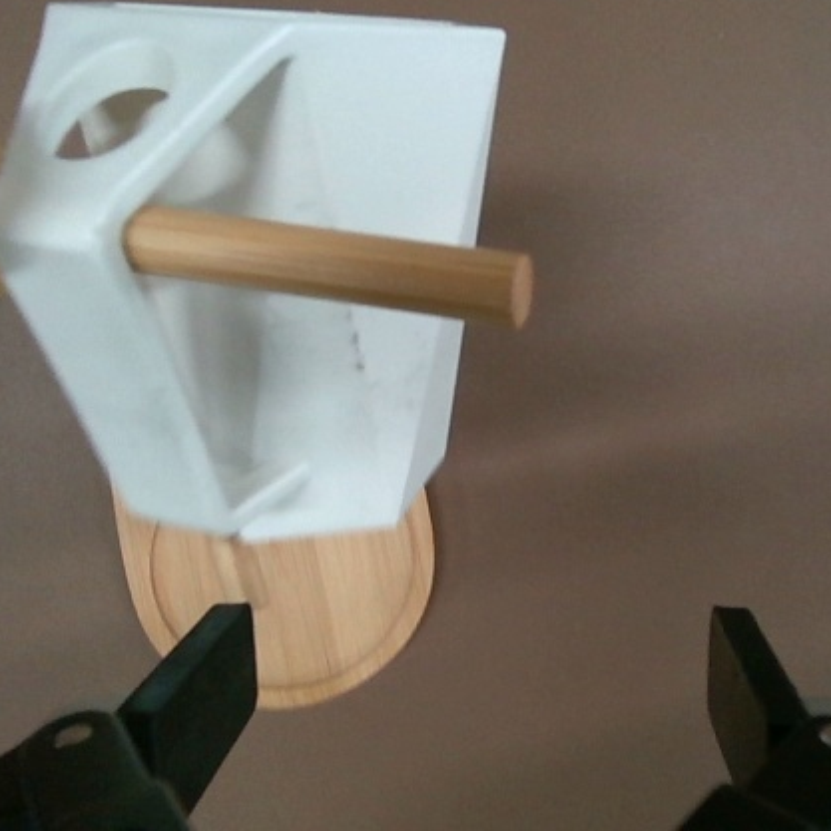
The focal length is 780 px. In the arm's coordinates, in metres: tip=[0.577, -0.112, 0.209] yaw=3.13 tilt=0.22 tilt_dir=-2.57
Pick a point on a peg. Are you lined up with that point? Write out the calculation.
Peg: pixel (355, 264)
Where the gripper would land: (431, 503)
Gap right in the picture ≈ -0.023 m
Gap up in the picture ≈ 0.073 m
Picture right, in the arm's axes = (cos(yaw), sin(yaw)) = (cos(3.13), sin(3.13)) = (-1.000, 0.012)
Picture up, in the arm's axes = (-sin(yaw), cos(yaw)) = (-0.012, -1.000)
Move = gap right × picture right + gap up × picture up = -0.023 × (-1.000, 0.012) + 0.073 × (-0.012, -1.000) = (0.022, -0.073) m
Goal = tip + move = (0.577, -0.112) + (0.022, -0.073) = (0.599, -0.185) m
Length of the move = √(0.022² + (-0.073)²) = 0.076 m
Lined up (within 0.02 m)? 0.076 ≥ 0.02, so no
